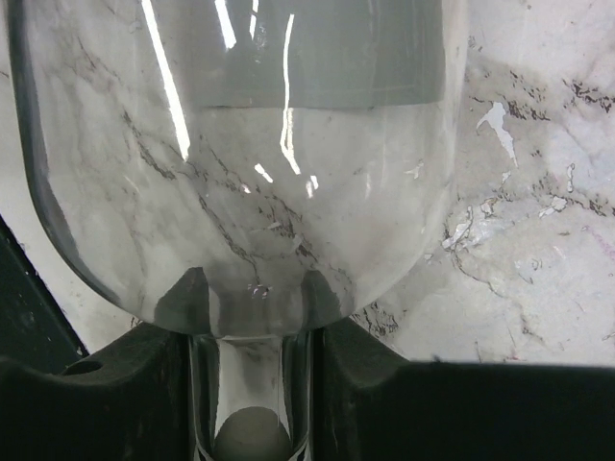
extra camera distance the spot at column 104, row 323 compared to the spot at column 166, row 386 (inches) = 3
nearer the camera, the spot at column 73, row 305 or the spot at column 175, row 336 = spot at column 175, row 336
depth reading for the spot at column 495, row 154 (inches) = 5
